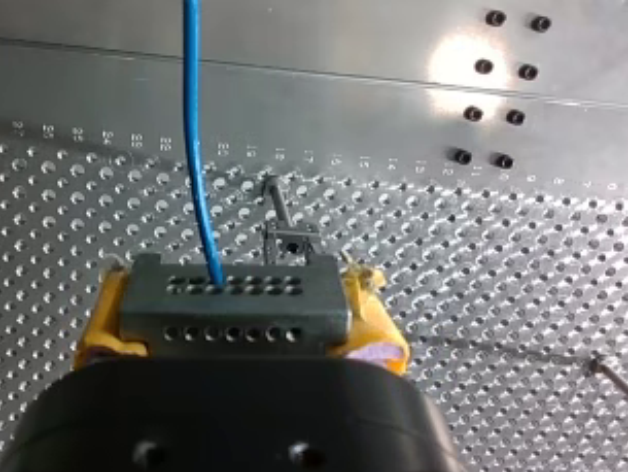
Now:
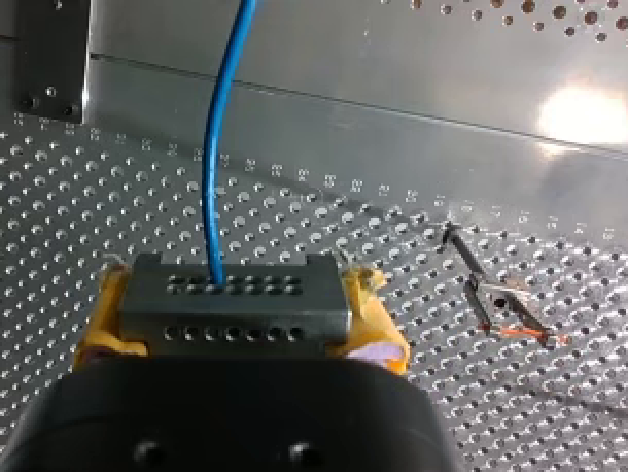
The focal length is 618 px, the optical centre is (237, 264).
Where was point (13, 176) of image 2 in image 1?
out of view
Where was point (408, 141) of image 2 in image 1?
[210, 90]
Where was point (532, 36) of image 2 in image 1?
out of view
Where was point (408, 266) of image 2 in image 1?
[233, 223]
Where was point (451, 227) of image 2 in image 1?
[268, 178]
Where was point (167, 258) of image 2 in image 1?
out of view
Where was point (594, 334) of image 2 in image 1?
[421, 269]
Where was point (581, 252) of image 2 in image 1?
[397, 188]
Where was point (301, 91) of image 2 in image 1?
[88, 46]
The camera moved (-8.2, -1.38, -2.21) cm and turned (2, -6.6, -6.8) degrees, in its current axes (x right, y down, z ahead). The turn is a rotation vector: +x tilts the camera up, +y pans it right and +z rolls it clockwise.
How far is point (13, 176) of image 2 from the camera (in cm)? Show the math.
Same point in image 1: out of view, so can't triangulate
Estimated depth: about 51.9 cm
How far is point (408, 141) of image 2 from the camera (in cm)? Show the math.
Same point in image 1: (210, 90)
Lens distortion: small
Without the rotation = (210, 90) rotated by (-2, 6.6, 6.8) degrees = (300, 115)
Disparity in x = 300 - 408 = -108 px
Pixels from centre = 300 - 237 = 63 px
Depth = (focal length * move right - pixels from centre * move ahead) / disparity = (618 * (-8.2) - 63 * (-2.21)) / (-108) = (-5067.6 - (-139.23)) / (-108) = -4928.37 / (-108) = 45.6 cm
